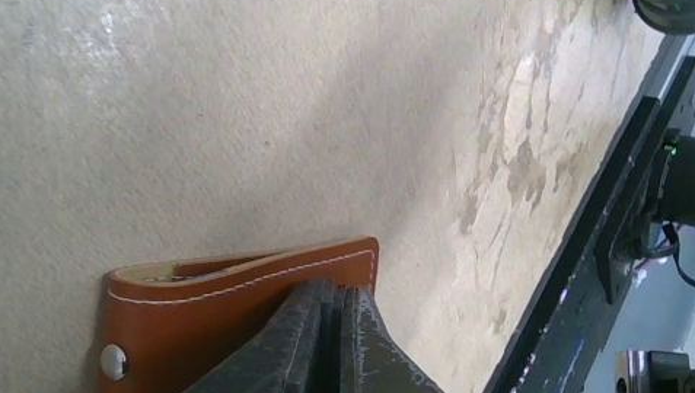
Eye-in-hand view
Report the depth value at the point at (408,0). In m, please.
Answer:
Around 0.176 m.
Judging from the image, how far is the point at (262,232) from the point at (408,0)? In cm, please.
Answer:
About 7.8 cm.
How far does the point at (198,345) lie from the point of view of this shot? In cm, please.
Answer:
It's about 12.8 cm away.
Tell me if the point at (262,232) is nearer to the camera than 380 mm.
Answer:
Yes.
